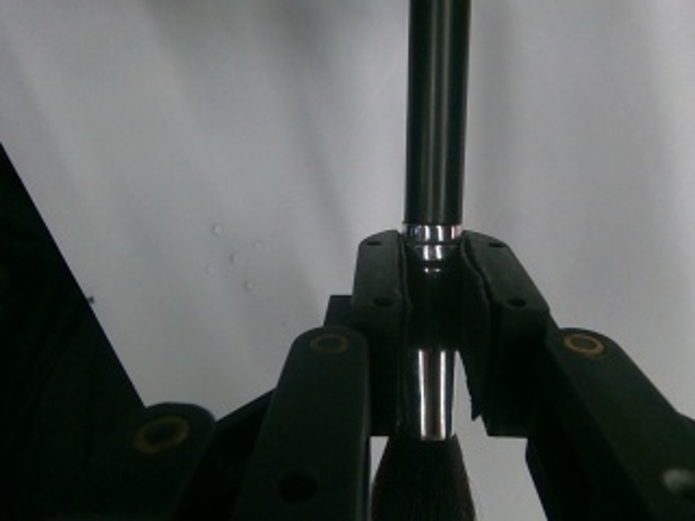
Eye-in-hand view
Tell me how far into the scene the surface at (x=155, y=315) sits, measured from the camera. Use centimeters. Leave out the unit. 18
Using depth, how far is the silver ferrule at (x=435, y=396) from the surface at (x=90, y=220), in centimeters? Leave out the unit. 14
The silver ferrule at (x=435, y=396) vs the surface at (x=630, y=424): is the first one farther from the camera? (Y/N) Y
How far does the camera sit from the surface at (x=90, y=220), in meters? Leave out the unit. 0.17
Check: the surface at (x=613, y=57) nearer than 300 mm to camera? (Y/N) Y
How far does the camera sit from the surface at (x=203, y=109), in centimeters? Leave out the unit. 16
